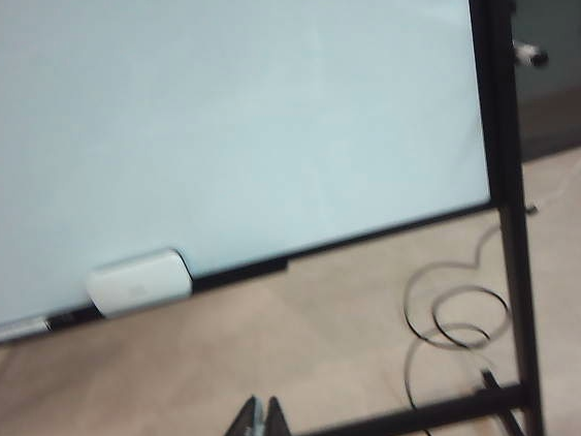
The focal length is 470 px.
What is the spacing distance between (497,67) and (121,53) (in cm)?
41.0

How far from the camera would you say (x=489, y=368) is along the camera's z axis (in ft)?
3.945

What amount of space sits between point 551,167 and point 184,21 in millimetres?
1950

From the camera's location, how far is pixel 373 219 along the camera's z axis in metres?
0.605

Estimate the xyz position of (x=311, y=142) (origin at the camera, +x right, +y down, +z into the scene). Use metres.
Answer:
(0.025, -0.091, 0.560)

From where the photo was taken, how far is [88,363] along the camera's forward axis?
5.912ft

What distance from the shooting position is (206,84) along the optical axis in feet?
1.745

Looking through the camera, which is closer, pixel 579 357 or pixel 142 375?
pixel 579 357

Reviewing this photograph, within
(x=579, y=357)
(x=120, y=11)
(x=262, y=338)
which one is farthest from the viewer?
(x=262, y=338)

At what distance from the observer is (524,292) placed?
25.59 inches

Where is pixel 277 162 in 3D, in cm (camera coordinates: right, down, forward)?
(-1.6, -6.7, 57.1)

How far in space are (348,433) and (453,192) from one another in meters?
0.439

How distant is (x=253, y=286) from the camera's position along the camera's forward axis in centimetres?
191.0

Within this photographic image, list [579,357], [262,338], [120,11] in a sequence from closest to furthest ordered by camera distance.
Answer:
1. [120,11]
2. [579,357]
3. [262,338]

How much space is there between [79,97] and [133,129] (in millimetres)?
65

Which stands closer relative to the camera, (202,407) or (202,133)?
(202,133)

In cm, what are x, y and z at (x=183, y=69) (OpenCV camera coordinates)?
(-11.8, -16.3, 52.5)

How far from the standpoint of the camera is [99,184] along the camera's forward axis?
0.584 m

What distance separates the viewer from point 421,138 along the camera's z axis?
55.8 cm

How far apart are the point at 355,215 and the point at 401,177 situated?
7.6cm

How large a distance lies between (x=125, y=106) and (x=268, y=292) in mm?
1363

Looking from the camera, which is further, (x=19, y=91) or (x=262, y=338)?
(x=262, y=338)

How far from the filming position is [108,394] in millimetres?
1601
